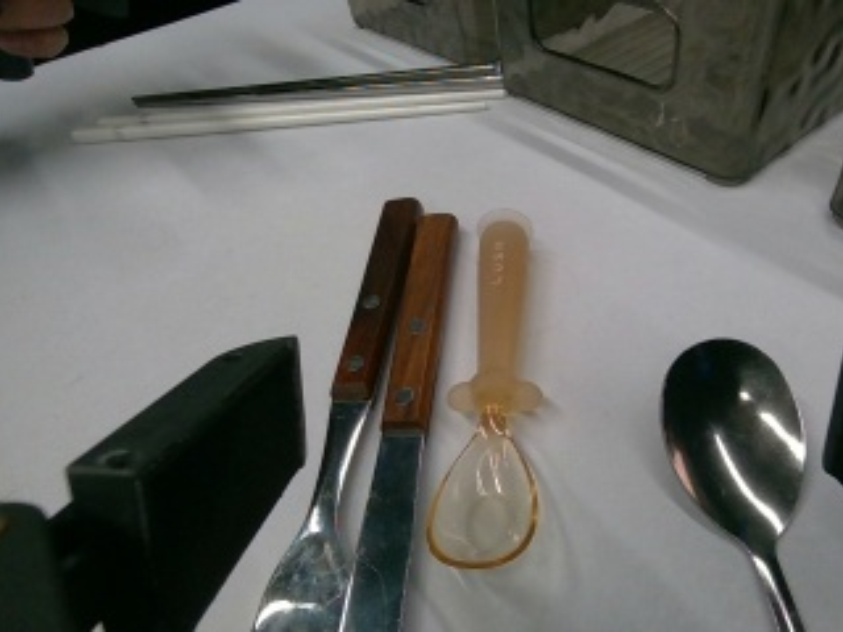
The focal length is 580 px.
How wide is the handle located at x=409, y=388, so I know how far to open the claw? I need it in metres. The handle located at x=409, y=388 is approximately 0.014 metres in width.
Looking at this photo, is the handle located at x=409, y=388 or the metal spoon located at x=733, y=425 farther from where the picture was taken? Depth comparison of the handle located at x=409, y=388 and the metal spoon located at x=733, y=425: the farther is the handle.
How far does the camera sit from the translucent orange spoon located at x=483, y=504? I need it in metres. From the viewpoint of this photo, the translucent orange spoon located at x=483, y=504 is 0.147 metres away.
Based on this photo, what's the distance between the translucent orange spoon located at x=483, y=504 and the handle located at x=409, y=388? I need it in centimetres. The distance separating the translucent orange spoon located at x=483, y=504 and the handle located at x=409, y=388 is roughly 4.1 centimetres.
